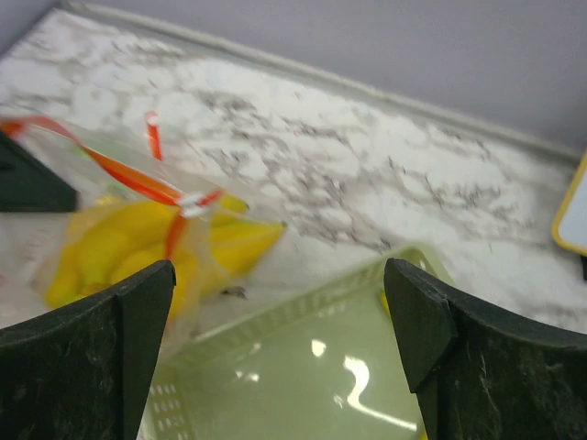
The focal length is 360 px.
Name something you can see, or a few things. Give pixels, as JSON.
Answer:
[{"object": "pale green mesh tray", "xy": [275, 368]}]

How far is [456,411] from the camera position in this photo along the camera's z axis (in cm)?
8.8

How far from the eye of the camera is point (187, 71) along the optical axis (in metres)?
0.568

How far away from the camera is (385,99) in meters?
0.538

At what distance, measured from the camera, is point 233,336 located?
356 mm

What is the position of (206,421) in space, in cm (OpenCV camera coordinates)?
(-8.9, 20.2, 36.2)

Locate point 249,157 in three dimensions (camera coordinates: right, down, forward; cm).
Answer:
(-6.2, -8.8, 49.5)

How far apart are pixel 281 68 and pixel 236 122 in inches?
5.05

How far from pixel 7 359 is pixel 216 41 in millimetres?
626

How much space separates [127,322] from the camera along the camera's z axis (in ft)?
0.348

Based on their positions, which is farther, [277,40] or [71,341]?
[277,40]

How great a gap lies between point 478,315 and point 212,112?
509 millimetres

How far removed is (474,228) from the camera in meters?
0.444

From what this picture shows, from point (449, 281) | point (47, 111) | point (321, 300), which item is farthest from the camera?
point (47, 111)

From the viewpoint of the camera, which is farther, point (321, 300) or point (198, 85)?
point (198, 85)

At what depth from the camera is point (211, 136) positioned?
1.679 ft

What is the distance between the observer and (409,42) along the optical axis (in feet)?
1.533

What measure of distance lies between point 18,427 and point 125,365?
0.127 feet
